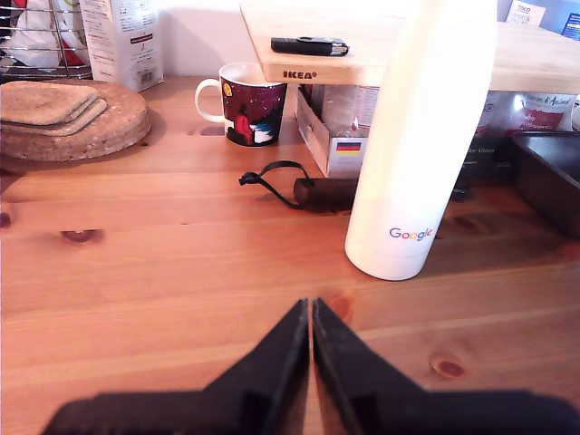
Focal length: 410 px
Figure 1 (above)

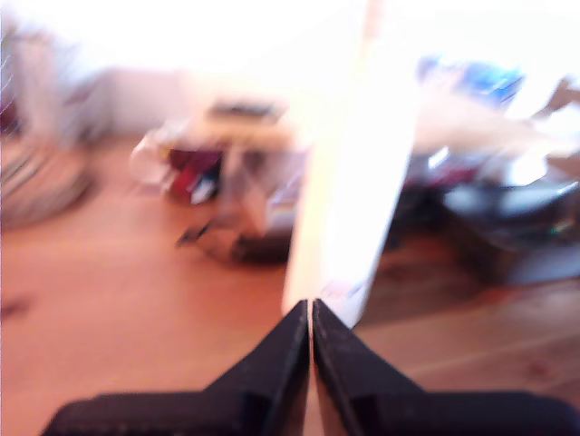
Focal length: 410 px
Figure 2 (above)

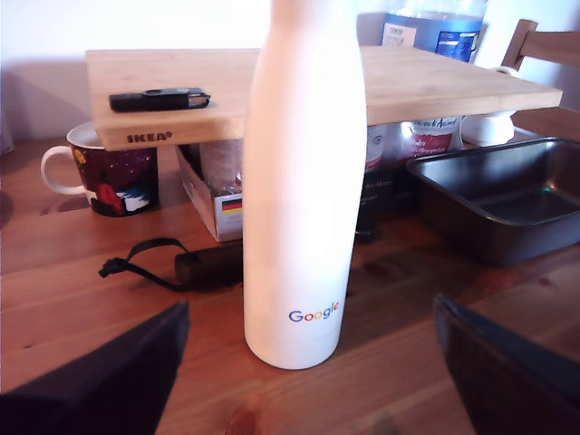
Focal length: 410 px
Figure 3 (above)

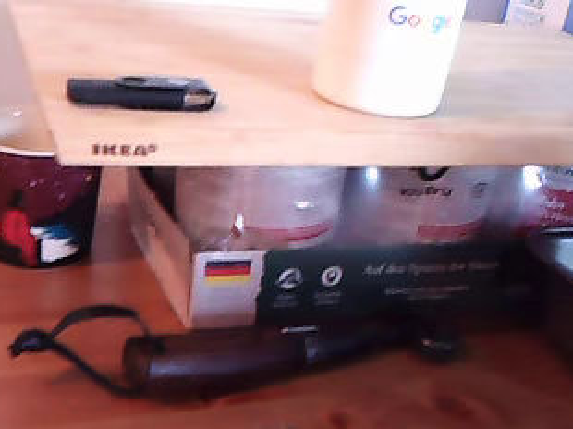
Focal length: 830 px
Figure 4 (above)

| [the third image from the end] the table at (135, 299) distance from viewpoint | 14 inches |
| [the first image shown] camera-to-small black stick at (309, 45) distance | 14 inches |
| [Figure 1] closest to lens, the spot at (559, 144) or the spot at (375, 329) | the spot at (375, 329) |
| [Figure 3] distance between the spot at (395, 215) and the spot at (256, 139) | 12 inches |
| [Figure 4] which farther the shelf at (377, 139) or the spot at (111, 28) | the spot at (111, 28) |
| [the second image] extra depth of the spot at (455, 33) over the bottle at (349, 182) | 17 inches |
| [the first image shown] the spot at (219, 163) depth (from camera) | 19 inches |
